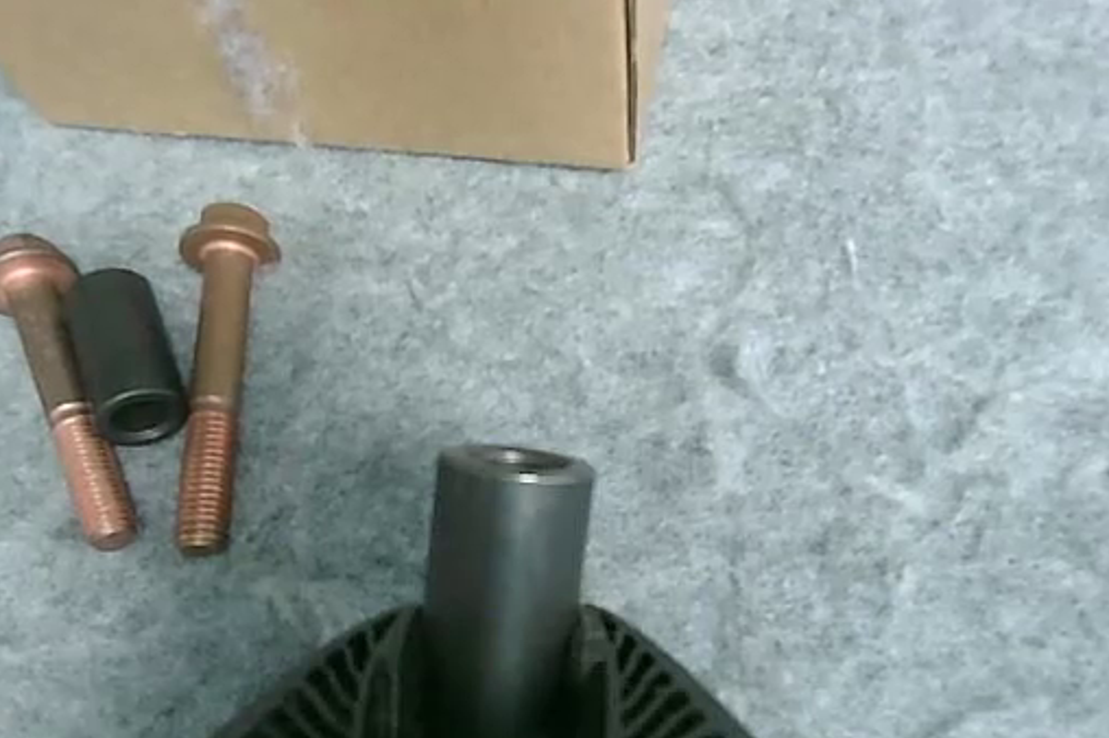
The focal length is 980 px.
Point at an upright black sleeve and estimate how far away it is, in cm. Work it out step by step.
Pixel: (509, 557)
Edge pixels: (423, 598), (575, 617)
Size in pixels = sqrt((575 - 423)^2 + (617 - 598)^2) = 153 px
True size ≈ 1.8 cm
Depth = focal length * true size / size in pixels = 980 * 1.8 / 153 = 11.5 cm
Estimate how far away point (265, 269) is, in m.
0.218
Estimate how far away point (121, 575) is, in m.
0.188
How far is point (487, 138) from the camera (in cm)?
21.5
